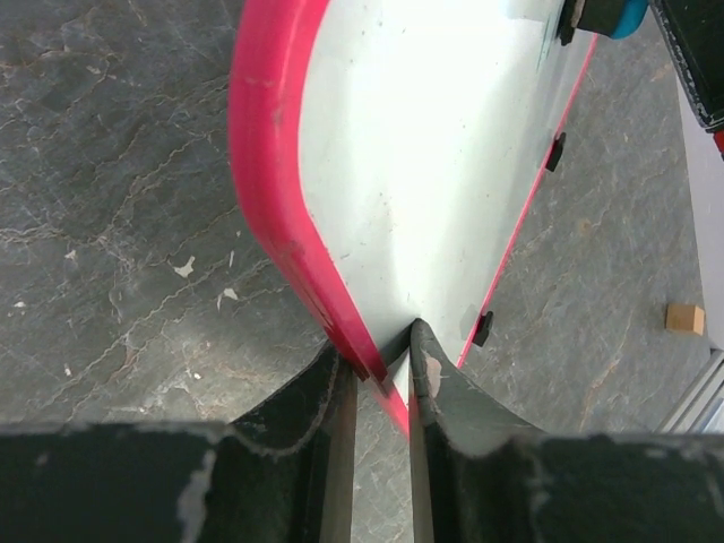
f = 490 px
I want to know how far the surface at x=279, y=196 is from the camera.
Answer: 0.08 meters.
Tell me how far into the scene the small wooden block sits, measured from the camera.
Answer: 0.53 meters.
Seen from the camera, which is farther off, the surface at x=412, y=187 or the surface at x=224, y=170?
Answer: The surface at x=224, y=170.
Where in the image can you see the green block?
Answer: I'd need a view that shows the green block, and this one doesn't.
